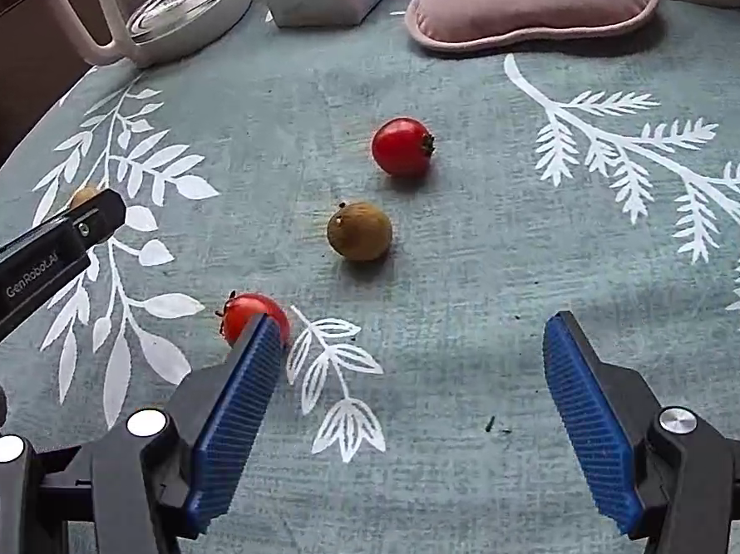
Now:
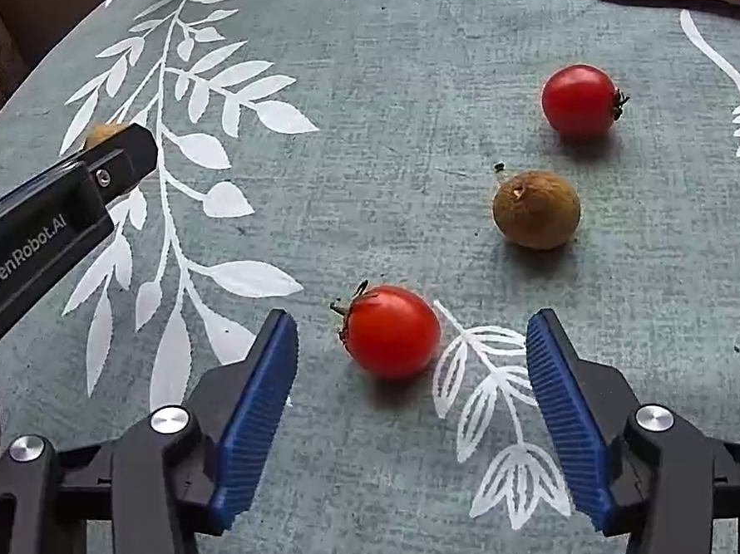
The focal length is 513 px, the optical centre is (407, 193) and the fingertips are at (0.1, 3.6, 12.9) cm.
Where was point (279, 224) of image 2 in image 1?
[190, 265]
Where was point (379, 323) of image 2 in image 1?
[241, 318]
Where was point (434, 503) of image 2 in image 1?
[288, 445]
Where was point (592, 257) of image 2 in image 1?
[405, 262]
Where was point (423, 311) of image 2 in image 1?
[274, 309]
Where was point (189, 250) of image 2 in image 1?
[129, 291]
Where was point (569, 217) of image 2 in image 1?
[378, 233]
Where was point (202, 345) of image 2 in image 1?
[138, 355]
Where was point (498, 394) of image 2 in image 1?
[329, 364]
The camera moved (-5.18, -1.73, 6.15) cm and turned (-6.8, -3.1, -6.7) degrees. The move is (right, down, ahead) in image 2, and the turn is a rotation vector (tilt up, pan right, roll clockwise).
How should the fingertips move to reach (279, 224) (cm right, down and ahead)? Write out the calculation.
Match in image 1: (190, 265)
Lens distortion: too large to triangulate
Estimated depth ≈ 19.6 cm
Right of the camera = (x − centre x) × depth ÷ focal length = (279 − 407) × 19.6 ÷ 513 = -4.9 cm
Down from the camera = (y − centre y) × depth ÷ focal length = (224 − 193) × 19.6 ÷ 513 = 1.2 cm
From the fingertips = (right, down, depth) − fingertips = (-4.9, 1.2, 19.6) − (0.1, 3.6, 12.9) = (-5.0, -2.4, 6.7) cm
Between the fingers? no
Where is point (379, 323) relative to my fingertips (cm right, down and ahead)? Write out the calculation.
Match in image 1: (241, 318)
Lens distortion: too large to triangulate
Estimated depth ≈ 13.8 cm
Right of the camera = (x − centre x) × depth ÷ focal length = (379 − 407) × 13.8 ÷ 513 = -0.8 cm
Down from the camera = (y − centre y) × depth ÷ focal length = (323 − 193) × 13.8 ÷ 513 = 3.5 cm
From the fingertips = (right, down, depth) − fingertips = (-0.8, 3.5, 13.8) − (0.1, 3.6, 12.9) = (-0.9, -0.1, 0.9) cm
Between the fingers? maybe
